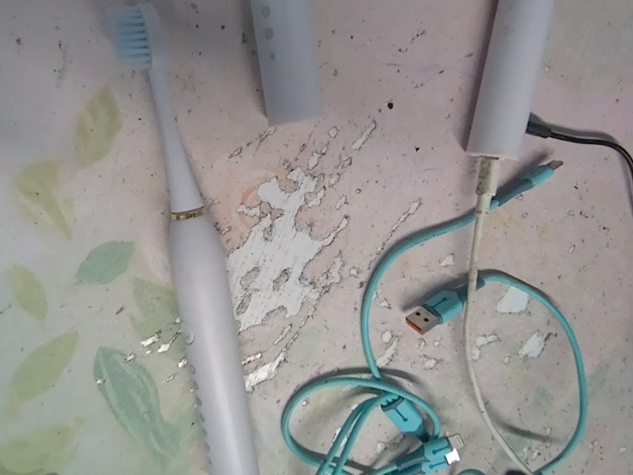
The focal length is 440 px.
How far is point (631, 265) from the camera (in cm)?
27.7
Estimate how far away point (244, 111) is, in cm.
19.4
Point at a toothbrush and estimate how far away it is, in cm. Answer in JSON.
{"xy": [197, 256], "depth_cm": 18.0}
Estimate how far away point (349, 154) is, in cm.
21.1
